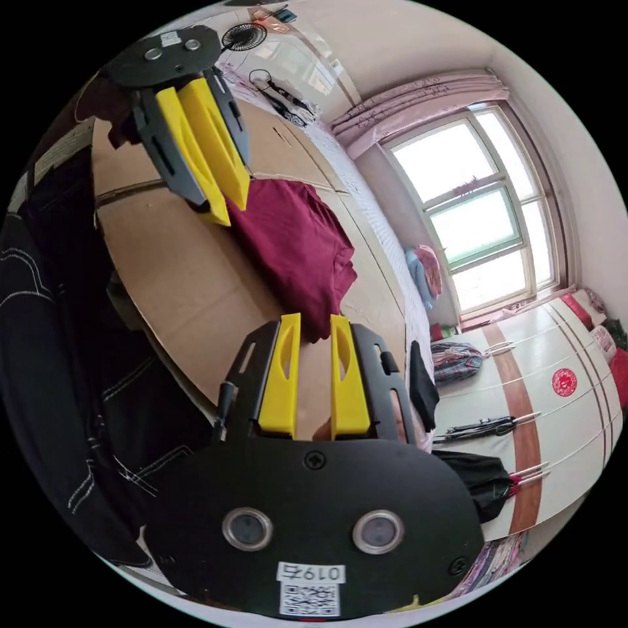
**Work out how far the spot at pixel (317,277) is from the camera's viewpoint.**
About 11.0 inches

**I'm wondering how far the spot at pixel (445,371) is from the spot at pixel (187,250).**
About 80.7 inches

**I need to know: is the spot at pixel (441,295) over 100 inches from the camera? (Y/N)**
N

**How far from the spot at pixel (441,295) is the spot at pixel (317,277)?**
About 87.9 inches

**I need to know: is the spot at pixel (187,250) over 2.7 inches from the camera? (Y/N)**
Y

